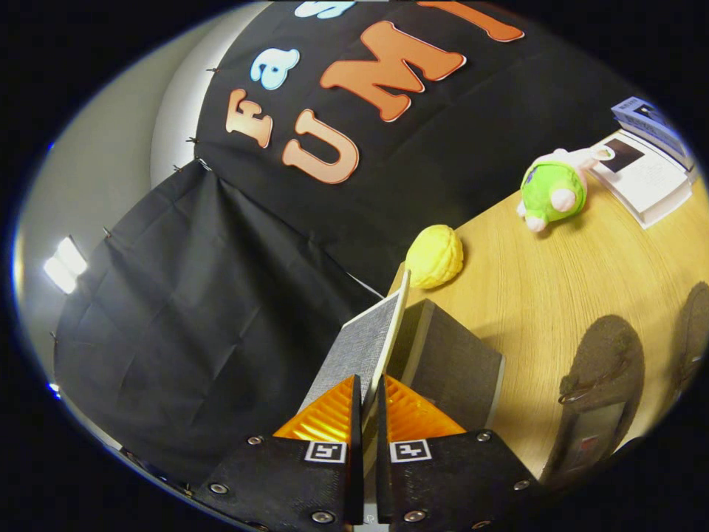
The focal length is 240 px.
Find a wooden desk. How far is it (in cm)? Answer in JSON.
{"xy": [555, 281], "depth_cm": 28.6}
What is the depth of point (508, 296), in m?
0.361
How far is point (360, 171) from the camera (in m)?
0.804
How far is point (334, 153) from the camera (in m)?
0.781
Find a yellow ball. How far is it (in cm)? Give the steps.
Pixel: (434, 256)
Edges: (404, 264), (463, 249)
Size in pixels = sqrt((463 - 404)**2 + (264 - 249)**2) = 61 px
Real size ~ 14.3 cm
Distance from the camera = focal length * real size / size in pixels = 240 * 14.3 / 61 = 56.3 cm
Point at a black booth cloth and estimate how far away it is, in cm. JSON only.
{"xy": [200, 310], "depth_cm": 83.8}
